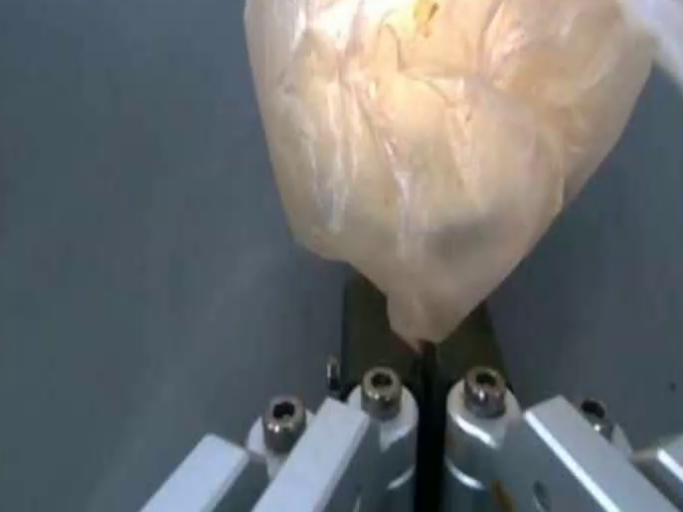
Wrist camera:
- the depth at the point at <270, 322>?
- 12.7 centimetres
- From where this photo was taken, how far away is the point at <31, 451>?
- 11.1 centimetres
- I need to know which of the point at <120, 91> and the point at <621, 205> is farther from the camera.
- the point at <120, 91>
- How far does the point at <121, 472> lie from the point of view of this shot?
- 10.9 centimetres
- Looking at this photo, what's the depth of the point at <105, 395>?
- 11.7 centimetres
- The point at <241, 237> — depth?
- 13.7 centimetres
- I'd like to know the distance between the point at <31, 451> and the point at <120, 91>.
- 9.3 centimetres
